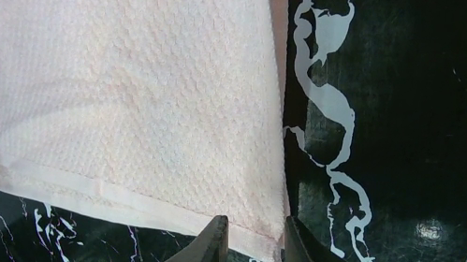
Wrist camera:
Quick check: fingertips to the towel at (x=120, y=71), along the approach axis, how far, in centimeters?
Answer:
7.7
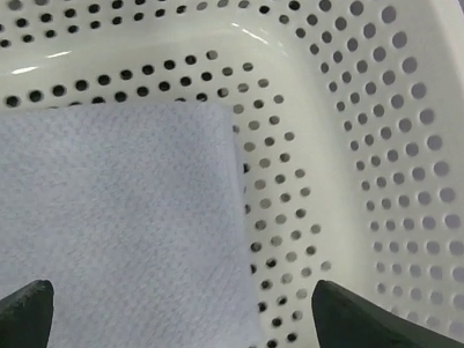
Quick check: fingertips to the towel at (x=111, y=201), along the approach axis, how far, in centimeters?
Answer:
7.6
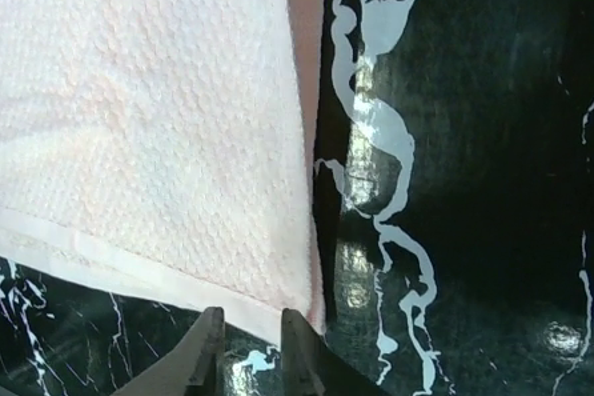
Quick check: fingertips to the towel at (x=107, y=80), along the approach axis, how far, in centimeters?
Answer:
9.2
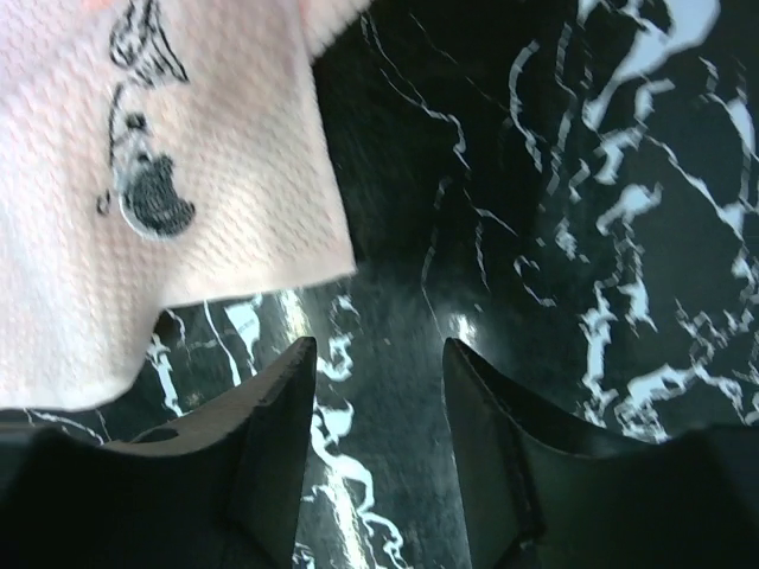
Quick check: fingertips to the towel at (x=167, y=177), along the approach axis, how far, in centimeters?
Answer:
4.5
